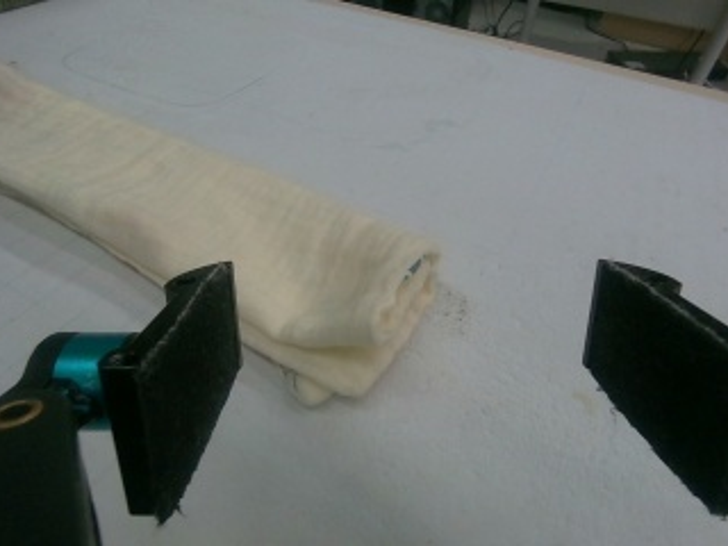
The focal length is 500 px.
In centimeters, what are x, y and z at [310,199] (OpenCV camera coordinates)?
(-2.4, -3.3, 22.1)

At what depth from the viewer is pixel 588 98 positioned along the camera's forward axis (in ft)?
1.155

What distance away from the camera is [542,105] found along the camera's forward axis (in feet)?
1.119

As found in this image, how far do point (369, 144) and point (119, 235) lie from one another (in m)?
0.154

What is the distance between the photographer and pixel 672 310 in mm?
78

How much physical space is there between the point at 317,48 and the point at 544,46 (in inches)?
85.62

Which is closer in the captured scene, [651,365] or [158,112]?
[651,365]

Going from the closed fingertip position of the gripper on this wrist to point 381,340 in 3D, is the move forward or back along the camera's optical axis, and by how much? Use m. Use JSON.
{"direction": "forward", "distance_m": 0.039}

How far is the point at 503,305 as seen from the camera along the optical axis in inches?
8.22

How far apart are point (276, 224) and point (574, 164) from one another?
0.183 metres

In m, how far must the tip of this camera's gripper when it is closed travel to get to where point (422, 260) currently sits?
0.062

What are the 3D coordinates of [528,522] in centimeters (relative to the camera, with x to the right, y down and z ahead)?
(4.9, 7.5, 14.8)

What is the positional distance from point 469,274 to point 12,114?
0.864 feet

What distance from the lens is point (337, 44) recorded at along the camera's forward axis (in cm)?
40.3

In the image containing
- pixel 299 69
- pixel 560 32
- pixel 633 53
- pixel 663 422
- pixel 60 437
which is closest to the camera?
pixel 60 437

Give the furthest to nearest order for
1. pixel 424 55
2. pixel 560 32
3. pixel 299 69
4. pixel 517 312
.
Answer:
pixel 560 32 → pixel 424 55 → pixel 299 69 → pixel 517 312

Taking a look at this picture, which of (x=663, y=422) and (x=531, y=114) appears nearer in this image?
(x=663, y=422)

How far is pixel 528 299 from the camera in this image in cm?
21.2

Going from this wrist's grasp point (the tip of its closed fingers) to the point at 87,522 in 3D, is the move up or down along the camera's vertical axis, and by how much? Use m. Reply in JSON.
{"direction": "down", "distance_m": 0.016}

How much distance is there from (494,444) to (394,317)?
55mm

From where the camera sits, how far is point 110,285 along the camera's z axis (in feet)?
0.677

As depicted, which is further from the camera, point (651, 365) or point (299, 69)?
point (299, 69)

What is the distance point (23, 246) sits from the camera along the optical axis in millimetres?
220

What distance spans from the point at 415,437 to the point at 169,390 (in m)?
0.111

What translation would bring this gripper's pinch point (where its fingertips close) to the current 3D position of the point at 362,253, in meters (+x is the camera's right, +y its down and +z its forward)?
(-0.009, -0.014, 0.074)

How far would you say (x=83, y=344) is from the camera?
0.245 feet

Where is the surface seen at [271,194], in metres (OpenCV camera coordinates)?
(-0.042, -0.036, 0.224)
